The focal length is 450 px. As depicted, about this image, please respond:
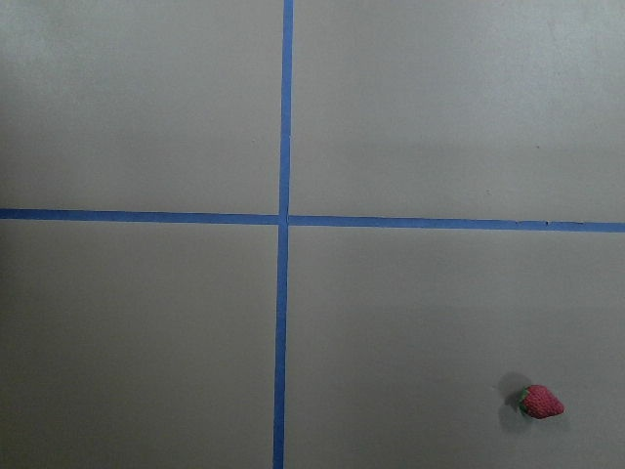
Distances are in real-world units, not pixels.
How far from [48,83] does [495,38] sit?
45.7cm

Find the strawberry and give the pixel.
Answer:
(540, 403)

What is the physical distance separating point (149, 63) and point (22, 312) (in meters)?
0.269

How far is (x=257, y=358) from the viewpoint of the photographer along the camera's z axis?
0.432m

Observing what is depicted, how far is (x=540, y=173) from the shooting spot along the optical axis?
46.3 centimetres

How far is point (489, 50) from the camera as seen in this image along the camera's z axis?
472 mm

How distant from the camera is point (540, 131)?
46.7 cm

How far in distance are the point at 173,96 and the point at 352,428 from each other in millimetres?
367

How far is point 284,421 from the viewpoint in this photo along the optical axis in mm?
428

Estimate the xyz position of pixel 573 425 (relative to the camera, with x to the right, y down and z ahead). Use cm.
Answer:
(25.4, 18.3, 44.0)

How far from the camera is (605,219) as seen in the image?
0.462 m

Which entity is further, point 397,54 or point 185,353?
point 397,54

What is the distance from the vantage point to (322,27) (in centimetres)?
46.6

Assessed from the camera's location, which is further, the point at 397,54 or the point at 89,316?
the point at 397,54

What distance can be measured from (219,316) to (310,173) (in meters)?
0.165

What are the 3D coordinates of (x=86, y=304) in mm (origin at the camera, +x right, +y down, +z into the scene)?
(-214, 64, 430)

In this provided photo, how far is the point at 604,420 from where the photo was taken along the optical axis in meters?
0.442
